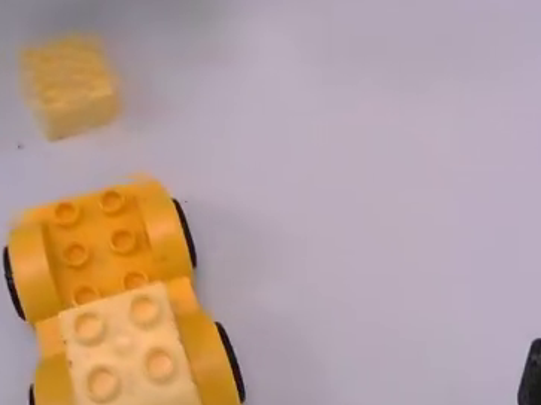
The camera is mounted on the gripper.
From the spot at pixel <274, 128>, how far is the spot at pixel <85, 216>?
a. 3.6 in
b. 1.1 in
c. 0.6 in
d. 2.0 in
a
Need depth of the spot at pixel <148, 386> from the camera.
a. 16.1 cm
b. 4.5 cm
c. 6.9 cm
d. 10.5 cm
a
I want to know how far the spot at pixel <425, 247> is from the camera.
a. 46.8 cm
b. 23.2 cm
b
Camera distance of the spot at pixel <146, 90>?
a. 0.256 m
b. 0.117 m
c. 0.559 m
a
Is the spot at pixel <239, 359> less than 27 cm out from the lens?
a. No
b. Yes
b
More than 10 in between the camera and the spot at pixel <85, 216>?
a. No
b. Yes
a
